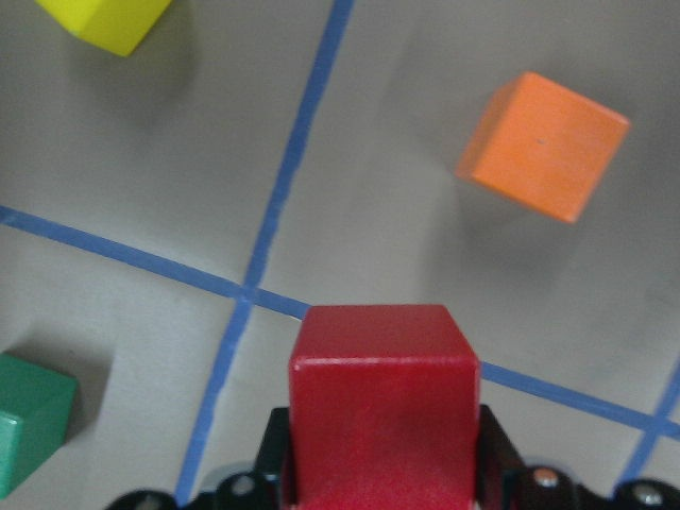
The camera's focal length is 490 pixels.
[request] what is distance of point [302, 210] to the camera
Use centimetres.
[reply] 26.5cm.
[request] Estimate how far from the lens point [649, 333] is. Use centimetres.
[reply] 26.9cm.
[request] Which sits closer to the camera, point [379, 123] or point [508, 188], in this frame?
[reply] Point [508, 188].
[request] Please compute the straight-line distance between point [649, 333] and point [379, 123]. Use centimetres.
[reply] 18.6cm.
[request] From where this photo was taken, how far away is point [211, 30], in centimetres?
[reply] 25.0cm.
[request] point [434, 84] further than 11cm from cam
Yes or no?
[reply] Yes.
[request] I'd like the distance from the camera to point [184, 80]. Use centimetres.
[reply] 25.5cm.
